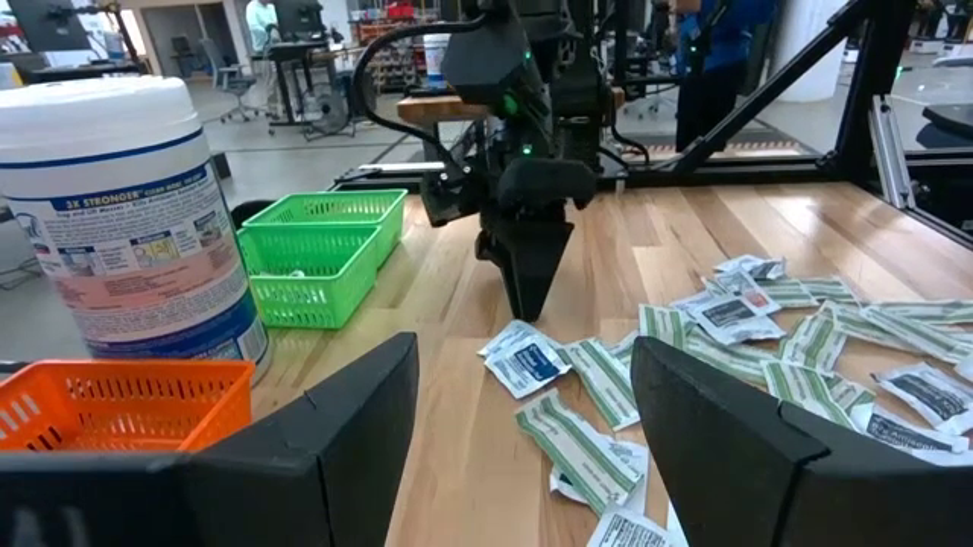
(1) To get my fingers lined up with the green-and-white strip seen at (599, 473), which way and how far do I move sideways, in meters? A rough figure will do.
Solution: Estimate: 0.05 meters right.
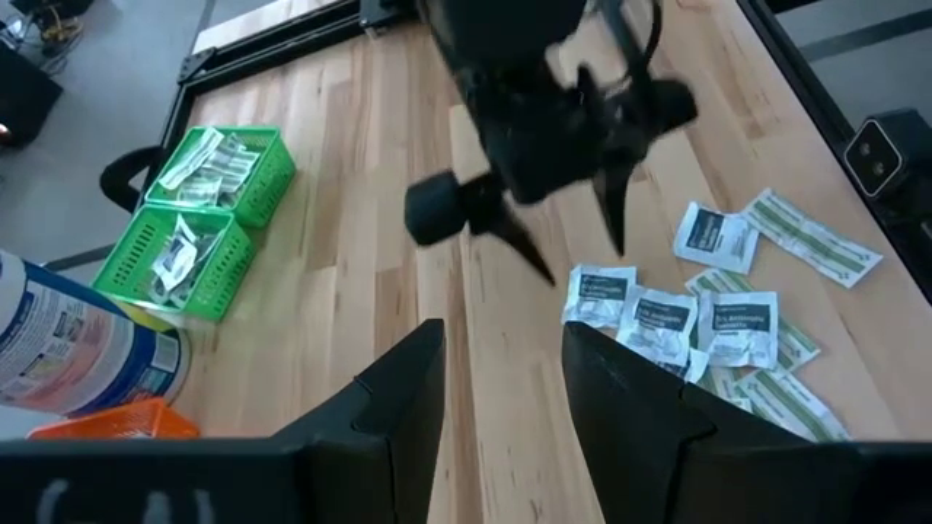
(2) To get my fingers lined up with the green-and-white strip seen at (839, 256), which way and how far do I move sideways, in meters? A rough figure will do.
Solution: Estimate: 0.25 meters right.
